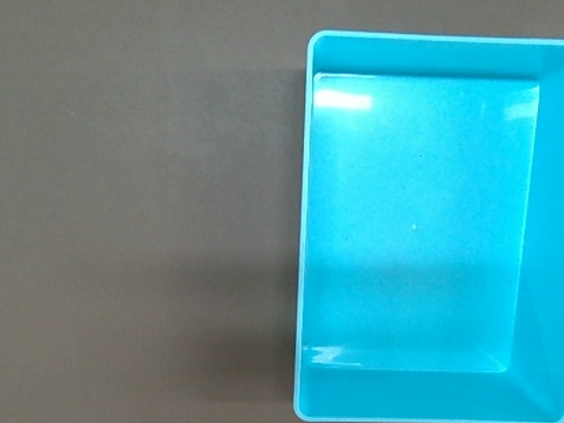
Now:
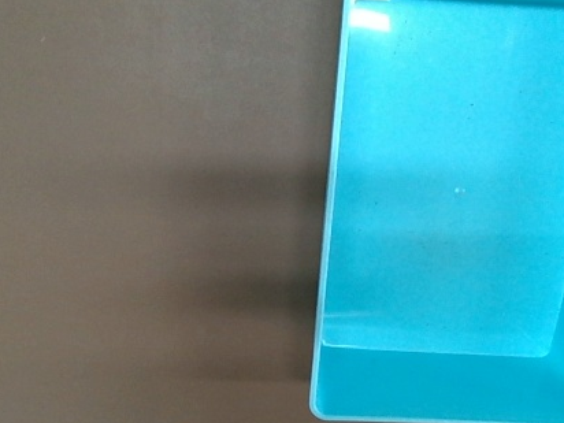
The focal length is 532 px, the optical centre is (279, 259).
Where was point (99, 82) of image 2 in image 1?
[116, 146]
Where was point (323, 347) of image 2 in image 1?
[304, 364]
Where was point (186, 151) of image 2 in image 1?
[187, 199]
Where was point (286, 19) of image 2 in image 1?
[267, 93]
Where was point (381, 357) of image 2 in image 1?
[358, 375]
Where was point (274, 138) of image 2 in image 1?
[259, 188]
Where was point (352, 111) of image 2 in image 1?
[323, 164]
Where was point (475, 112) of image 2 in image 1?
[424, 162]
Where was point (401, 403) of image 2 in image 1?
[374, 407]
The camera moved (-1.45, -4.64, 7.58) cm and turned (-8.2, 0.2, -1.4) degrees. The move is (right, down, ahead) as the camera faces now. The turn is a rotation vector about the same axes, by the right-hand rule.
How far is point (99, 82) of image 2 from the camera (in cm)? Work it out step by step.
Match in image 1: (116, 146)
Lens distortion: small
With the camera's turn undone = (116, 146) rotated by (8.2, -0.2, 1.4) degrees = (111, 59)
Parallax in y = 59 - 82 = -23 px
Pixels from centre = 59 - 259 = -200 px
Depth = (focal length · move down - pixels from centre · move ahead) / parallax = (532 · (-4.64) - (-200) · 7.58) / (-23) = (-2468.48 - (-1516)) / (-23) = -952.48 / (-23) = 41.4 cm
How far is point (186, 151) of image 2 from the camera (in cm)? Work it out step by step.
Match in image 1: (187, 199)
Lens distortion: small
With the camera's turn undone = (187, 199) rotated by (8.2, -0.2, 1.4) degrees = (185, 118)
Parallax in y = 118 - 151 = -33 px
Pixels from centre = 118 - 259 = -141 px
Depth = (focal length · move down - pixels from centre · move ahead) / parallax = (532 · (-4.64) - (-141) · 7.58) / (-33) = (-2468.48 - (-1068.78)) / (-33) = -1399.7 / (-33) = 42.4 cm
